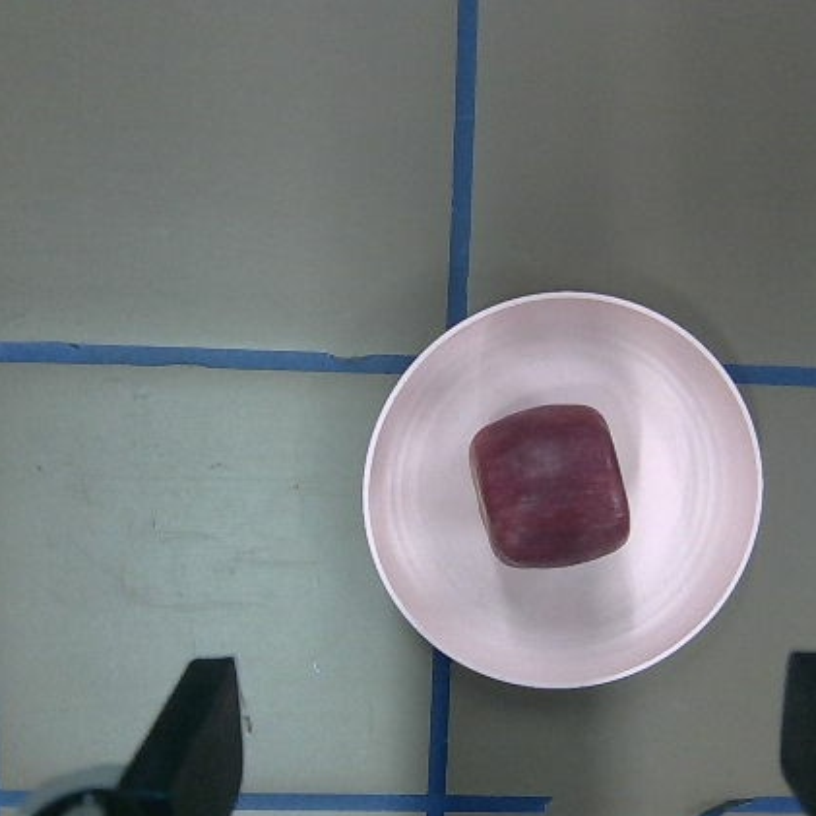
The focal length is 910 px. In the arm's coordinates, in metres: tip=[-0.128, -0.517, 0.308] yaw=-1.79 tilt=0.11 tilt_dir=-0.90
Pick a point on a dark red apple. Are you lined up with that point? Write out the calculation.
Dark red apple: at (547, 473)
Spot straight below the gripper: (441, 464)
Gap right in the picture: about 0.042 m
Gap up in the picture: about 0.005 m
Picture right, in the arm's axes = (cos(yaw), sin(yaw)) = (cos(-1.79), sin(-1.79)) = (-0.217, -0.976)
Picture up, in the arm's axes = (-sin(yaw), cos(yaw)) = (0.976, -0.217)
Move = gap right * picture right + gap up * picture up = 0.042 * (-0.217, -0.976) + 0.005 * (0.976, -0.217) = (-0.004, -0.042) m
Target = tip + move = (-0.128, -0.517) + (-0.004, -0.042) = (-0.132, -0.559) m
Length of the move = sqrt((-0.004)^2 + (-0.042)^2) = 0.042 m
Lined up (within 0.02 m)? 0.042 >= 0.02, so no
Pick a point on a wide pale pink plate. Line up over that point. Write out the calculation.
Wide pale pink plate: at (590, 623)
Spot straight below the gripper: (441, 464)
Gap right in the picture: about 0.075 m
Gap up in the picture: about -0.085 m
Picture right, in the arm's axes = (cos(yaw), sin(yaw)) = (cos(-1.79), sin(-1.79)) = (-0.217, -0.976)
Picture up, in the arm's axes = (-sin(yaw), cos(yaw)) = (0.976, -0.217)
Move = gap right * picture right + gap up * picture up = 0.075 * (-0.217, -0.976) + (-0.085) * (0.976, -0.217) = (-0.099, -0.055) m
Target = tip + move = (-0.128, -0.517) + (-0.099, -0.055) = (-0.227, -0.572) m
Length of the move = sqrt((-0.099)^2 + (-0.055)^2) = 0.113 m
Already lined up (within 0.02 m)? 0.113 >= 0.02, so no
